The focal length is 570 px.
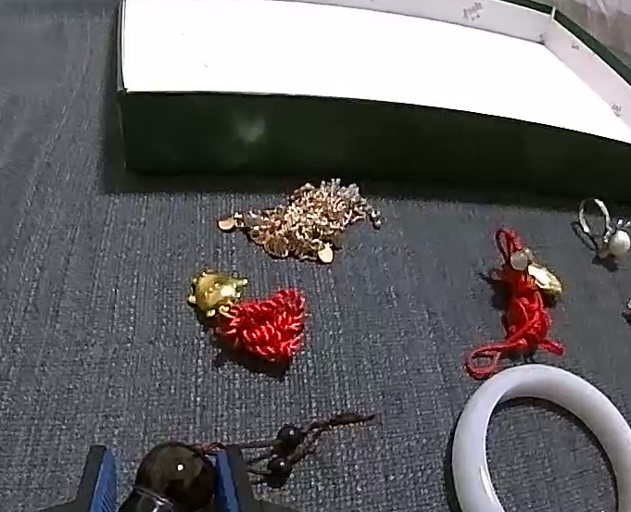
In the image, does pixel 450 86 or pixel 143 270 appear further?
pixel 450 86

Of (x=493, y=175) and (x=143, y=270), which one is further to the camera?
(x=493, y=175)

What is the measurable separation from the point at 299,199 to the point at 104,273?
7.4 centimetres

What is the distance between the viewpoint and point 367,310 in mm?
178

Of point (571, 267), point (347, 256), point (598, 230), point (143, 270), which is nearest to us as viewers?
point (143, 270)

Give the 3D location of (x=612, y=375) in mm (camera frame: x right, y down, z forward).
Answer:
(110, 38, 184)

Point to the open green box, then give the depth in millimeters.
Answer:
(408, 148), 220 millimeters

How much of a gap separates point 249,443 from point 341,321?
0.051 m

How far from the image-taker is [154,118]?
185mm

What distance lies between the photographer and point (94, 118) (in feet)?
0.742

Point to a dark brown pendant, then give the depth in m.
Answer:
[167, 505], 0.102 m

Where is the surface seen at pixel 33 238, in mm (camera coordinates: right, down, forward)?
(-91, -7, 170)

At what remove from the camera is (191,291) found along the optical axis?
168 mm

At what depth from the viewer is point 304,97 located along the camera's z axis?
193 millimetres

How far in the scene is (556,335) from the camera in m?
0.190

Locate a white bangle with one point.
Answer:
(551, 479)

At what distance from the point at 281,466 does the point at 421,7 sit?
0.361m

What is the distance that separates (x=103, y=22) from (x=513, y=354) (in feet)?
0.936

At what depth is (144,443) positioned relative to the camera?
129 millimetres

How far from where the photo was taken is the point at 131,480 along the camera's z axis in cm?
12.1
